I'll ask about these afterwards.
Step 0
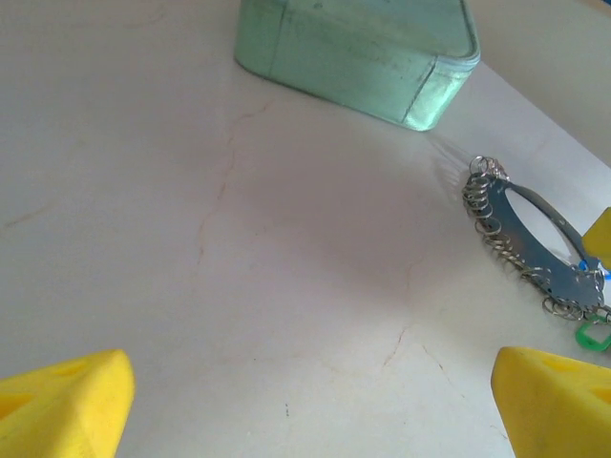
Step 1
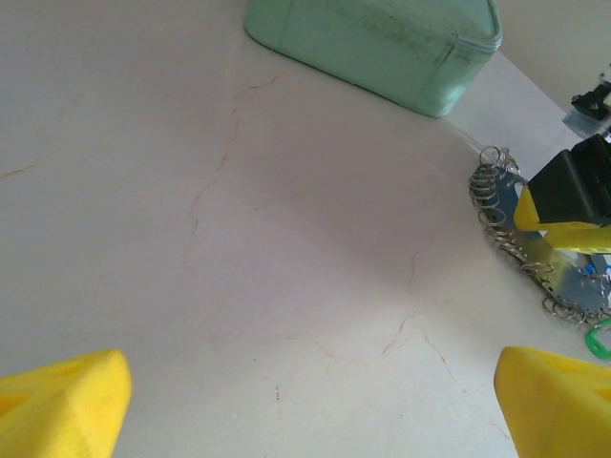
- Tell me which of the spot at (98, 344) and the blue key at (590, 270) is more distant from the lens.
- the blue key at (590, 270)
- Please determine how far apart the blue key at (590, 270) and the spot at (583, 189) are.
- approx. 4.8 in
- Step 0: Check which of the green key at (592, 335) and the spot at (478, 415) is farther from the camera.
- the green key at (592, 335)
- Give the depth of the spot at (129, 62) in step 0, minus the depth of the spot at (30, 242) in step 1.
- 6.1 in
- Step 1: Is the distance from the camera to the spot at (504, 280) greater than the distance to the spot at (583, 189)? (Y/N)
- Y
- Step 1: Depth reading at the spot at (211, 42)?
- approx. 14.4 in
